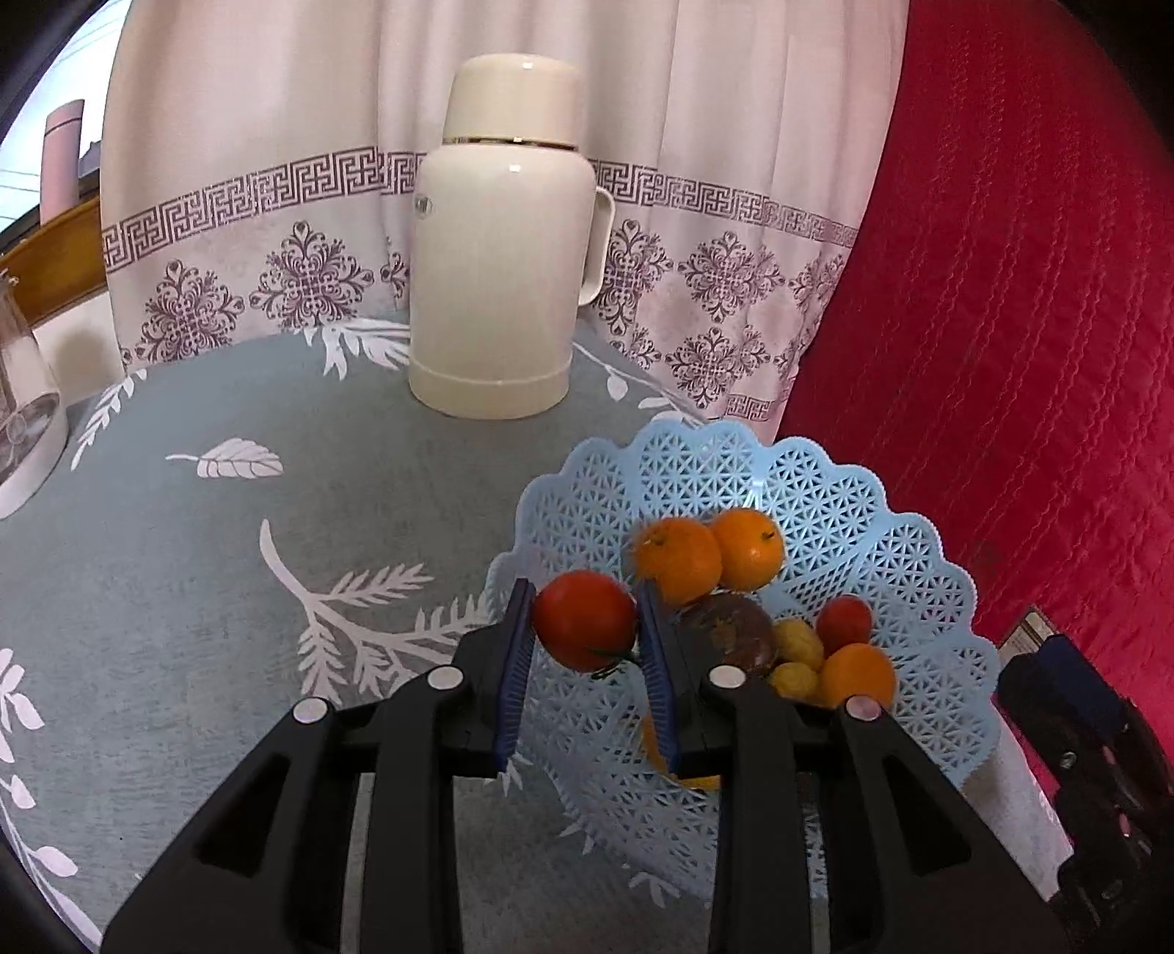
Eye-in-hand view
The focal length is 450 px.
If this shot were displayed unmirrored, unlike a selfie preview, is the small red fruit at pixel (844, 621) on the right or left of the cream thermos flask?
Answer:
right
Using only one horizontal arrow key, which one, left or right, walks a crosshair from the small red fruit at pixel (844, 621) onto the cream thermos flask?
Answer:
left
